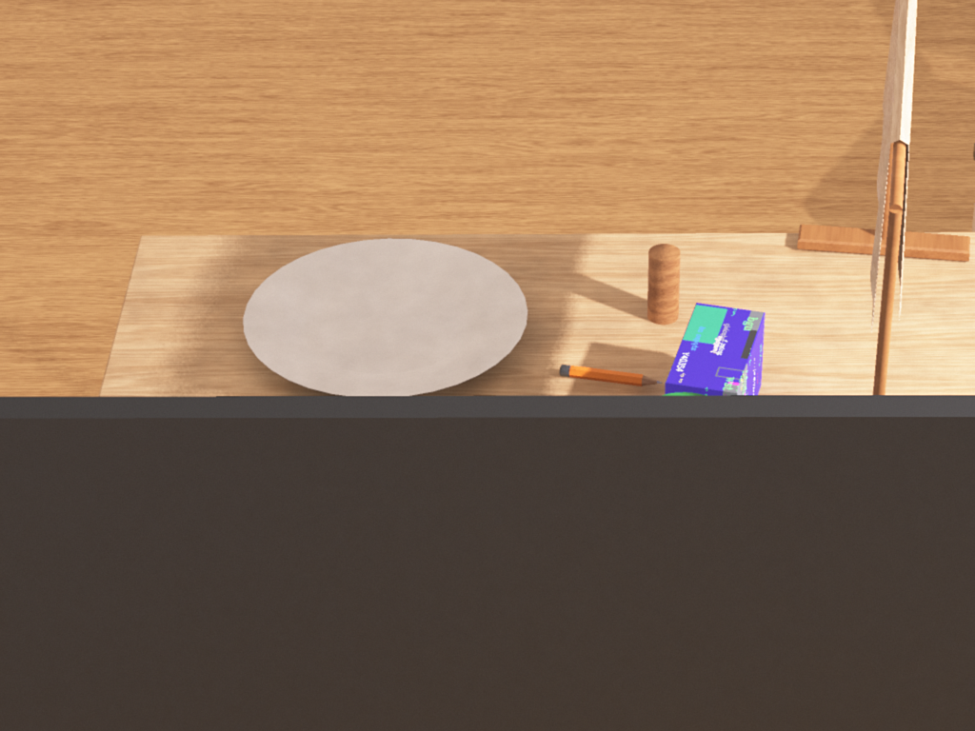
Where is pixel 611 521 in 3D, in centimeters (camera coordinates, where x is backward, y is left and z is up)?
(-133.9, -6.9, -8.6)

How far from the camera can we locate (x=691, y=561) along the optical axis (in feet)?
4.44

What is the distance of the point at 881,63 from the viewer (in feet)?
14.93

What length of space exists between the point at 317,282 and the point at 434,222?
188.4 centimetres

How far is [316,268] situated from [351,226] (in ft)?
6.12

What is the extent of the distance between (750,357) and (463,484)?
28.94 inches

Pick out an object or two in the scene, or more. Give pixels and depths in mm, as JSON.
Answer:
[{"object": "cylinder", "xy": [664, 284], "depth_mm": 2169}]

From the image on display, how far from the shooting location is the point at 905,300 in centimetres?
222.0

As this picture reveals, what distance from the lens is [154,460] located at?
4.337 feet

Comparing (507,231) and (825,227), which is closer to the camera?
(825,227)

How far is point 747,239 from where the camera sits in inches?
90.97

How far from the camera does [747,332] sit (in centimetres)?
204.2

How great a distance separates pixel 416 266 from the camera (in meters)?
2.26

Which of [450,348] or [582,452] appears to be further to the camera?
[450,348]

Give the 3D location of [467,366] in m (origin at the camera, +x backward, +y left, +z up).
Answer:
(-2.121, 0.018, -0.001)

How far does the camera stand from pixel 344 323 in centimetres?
219.7

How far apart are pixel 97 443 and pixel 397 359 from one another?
84.5 cm

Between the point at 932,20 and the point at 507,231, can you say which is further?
the point at 932,20
